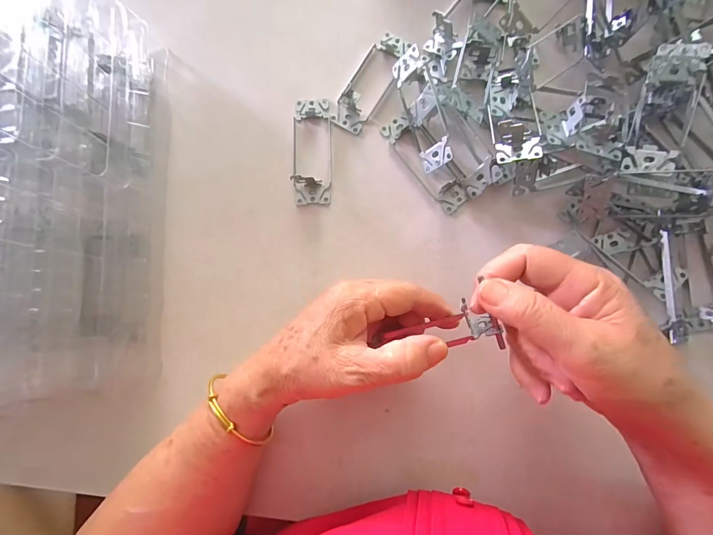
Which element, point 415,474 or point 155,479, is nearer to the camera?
point 155,479

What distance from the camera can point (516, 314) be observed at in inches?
7.86

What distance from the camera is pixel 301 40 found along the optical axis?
35.4 cm

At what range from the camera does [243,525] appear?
0.385 m

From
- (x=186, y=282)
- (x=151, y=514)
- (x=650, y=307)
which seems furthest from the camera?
(x=186, y=282)

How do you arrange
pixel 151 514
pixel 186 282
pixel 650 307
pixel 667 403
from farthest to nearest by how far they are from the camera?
pixel 186 282, pixel 650 307, pixel 151 514, pixel 667 403

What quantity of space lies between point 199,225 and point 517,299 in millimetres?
290

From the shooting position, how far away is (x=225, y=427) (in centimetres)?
24.4

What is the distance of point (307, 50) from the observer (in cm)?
35.3

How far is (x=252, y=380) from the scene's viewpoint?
9.50 inches

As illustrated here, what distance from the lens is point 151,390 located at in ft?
1.075

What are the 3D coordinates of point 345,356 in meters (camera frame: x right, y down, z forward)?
(-0.007, 0.056, 0.220)

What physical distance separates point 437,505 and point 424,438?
64mm

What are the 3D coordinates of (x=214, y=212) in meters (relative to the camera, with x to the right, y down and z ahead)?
(-0.139, -0.053, 0.341)

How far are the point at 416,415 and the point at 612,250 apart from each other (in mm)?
220

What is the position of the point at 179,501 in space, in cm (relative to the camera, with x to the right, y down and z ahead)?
(-12.5, 16.4, 24.5)

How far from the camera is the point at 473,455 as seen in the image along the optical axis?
0.952ft

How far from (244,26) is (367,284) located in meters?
0.311

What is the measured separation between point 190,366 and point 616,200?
16.46 inches

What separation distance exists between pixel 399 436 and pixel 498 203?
8.88 inches

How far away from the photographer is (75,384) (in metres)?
0.257

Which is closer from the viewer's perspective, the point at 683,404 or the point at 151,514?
the point at 683,404

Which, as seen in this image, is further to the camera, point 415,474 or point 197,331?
point 197,331
